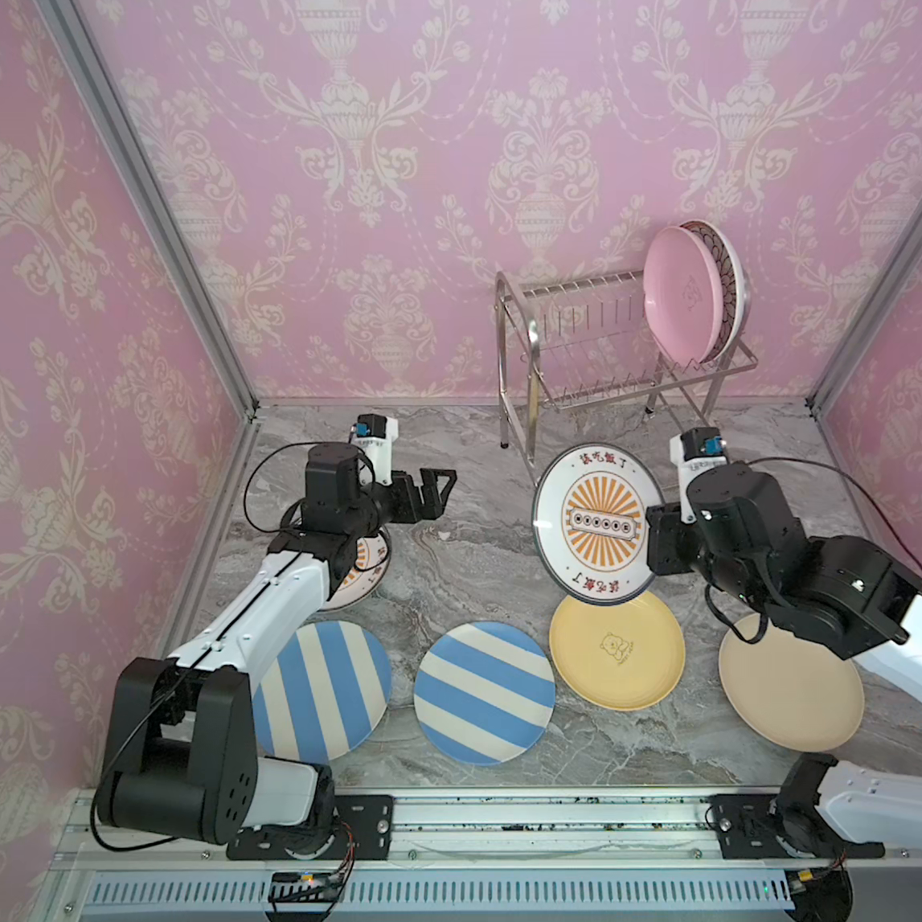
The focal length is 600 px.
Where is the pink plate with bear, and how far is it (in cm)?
(671, 276), 90.5 cm
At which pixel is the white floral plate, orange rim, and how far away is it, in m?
(733, 274), 0.768 m
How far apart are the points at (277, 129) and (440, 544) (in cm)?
67.9
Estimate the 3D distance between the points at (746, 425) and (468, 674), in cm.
73.8
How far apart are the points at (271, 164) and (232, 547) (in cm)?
62.2
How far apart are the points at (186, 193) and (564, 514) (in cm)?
77.0
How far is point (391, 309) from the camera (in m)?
1.102
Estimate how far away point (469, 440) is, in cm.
117.2
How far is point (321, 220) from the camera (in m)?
0.967
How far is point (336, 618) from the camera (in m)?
0.934
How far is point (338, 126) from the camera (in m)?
0.860
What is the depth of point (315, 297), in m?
1.081
